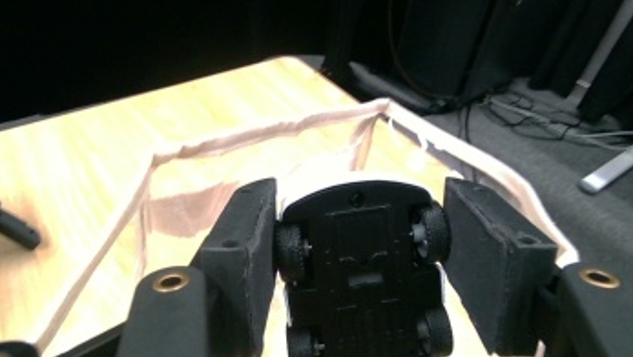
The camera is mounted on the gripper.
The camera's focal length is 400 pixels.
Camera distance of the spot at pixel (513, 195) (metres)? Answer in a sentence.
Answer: The z-distance from the camera to the spot at pixel (513, 195) is 0.221 metres.
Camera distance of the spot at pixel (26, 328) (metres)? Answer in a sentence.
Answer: The z-distance from the camera to the spot at pixel (26, 328) is 0.311 metres.
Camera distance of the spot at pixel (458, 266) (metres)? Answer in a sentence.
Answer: The z-distance from the camera to the spot at pixel (458, 266) is 0.091 metres.
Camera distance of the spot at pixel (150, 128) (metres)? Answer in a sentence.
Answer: The z-distance from the camera to the spot at pixel (150, 128) is 0.494 metres.
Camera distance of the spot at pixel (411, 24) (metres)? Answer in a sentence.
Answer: The z-distance from the camera to the spot at pixel (411, 24) is 1.503 metres.
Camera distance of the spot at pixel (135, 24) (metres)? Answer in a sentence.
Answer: The z-distance from the camera to the spot at pixel (135, 24) is 1.121 metres.
